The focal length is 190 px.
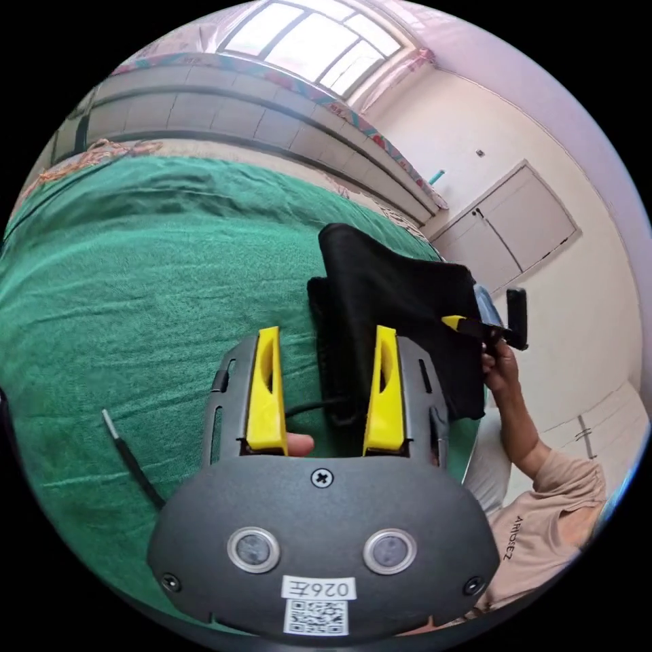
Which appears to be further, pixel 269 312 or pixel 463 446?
pixel 463 446

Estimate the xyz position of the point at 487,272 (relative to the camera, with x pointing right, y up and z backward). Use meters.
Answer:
(2.613, 0.956, -2.389)

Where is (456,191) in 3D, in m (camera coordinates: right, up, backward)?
(2.164, 2.369, -2.272)

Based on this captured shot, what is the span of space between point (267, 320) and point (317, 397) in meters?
0.117

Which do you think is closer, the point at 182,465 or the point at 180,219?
the point at 182,465

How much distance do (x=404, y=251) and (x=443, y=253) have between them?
282.1cm

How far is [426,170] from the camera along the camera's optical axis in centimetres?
240.5

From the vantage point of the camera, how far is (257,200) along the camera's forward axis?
13.94 inches

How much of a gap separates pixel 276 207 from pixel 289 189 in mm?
112

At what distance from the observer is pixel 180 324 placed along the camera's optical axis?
175 mm

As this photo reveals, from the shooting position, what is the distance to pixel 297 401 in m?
0.211

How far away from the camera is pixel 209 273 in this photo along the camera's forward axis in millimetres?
223

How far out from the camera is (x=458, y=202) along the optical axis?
91.67 inches

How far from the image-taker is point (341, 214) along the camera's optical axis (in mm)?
534

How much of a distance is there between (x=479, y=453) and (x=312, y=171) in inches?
50.41

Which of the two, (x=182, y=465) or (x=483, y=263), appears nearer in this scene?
(x=182, y=465)

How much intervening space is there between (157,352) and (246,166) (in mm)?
517

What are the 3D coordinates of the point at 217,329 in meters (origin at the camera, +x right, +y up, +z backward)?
(-0.128, 0.002, -0.199)

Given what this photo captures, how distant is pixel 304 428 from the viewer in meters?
0.199

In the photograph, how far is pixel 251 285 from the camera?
252mm

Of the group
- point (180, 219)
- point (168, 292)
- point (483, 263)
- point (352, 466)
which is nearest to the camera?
point (352, 466)

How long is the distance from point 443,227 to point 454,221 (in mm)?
234

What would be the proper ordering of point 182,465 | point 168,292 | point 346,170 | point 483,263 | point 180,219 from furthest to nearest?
point 483,263 → point 346,170 → point 180,219 → point 168,292 → point 182,465
